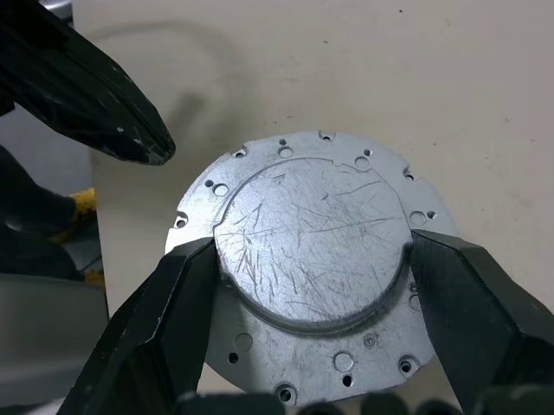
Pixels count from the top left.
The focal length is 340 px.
* **spatial distance pixel x=301, y=89 to the lid at x=317, y=251:** 5.4 in
* **pixel x=187, y=280 distance from viewpoint:** 2.9 in
* **pixel x=447, y=156 distance to camera:** 6.6 in
* **pixel x=301, y=89 z distance from camera:** 8.0 in
* **camera-to-lid at x=317, y=251 distance:** 3.8 in
* **pixel x=349, y=245 depth:** 3.8 in
* **greater camera distance (pixel x=383, y=290, pixel x=170, y=140):** Pixel x=170, y=140
